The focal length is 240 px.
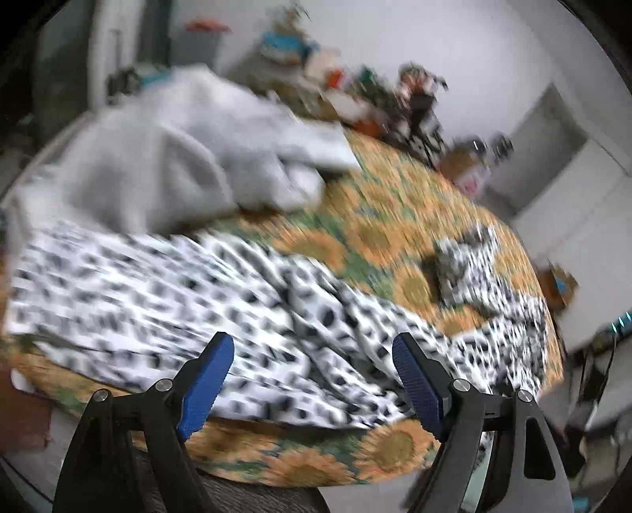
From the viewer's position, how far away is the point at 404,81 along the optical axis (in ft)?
4.51

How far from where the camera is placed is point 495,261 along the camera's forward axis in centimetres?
44.6

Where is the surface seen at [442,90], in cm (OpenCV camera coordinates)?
(136.9, -190.9, 174.1)

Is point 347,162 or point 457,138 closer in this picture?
point 347,162

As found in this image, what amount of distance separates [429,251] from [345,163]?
0.623ft

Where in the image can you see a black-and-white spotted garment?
[198, 300]

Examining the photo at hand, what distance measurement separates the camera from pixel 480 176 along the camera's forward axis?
2.31m

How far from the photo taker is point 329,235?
0.31 meters

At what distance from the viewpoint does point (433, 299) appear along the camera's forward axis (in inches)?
12.13

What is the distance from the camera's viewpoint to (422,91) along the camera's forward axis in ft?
4.48

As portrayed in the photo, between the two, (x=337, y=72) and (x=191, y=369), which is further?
(x=337, y=72)

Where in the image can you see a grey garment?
[166, 158]

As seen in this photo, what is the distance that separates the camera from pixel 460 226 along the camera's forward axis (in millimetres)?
452

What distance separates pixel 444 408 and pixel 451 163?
10.306 feet

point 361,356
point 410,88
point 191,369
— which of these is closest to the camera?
point 191,369

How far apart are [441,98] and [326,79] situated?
4.284 feet

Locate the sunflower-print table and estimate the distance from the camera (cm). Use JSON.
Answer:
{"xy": [395, 221], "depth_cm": 36.3}

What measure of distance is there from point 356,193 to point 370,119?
1.98m

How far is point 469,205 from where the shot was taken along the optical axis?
55.2 cm

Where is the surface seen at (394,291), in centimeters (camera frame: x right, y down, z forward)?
(10.2, 2.5, 29.2)
